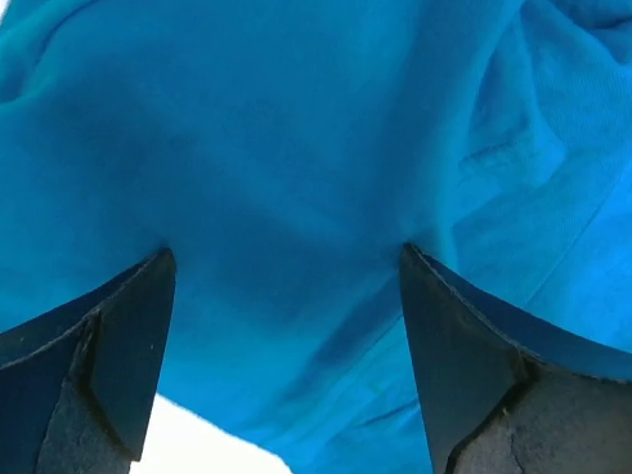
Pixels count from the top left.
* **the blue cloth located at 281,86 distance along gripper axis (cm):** 2.8
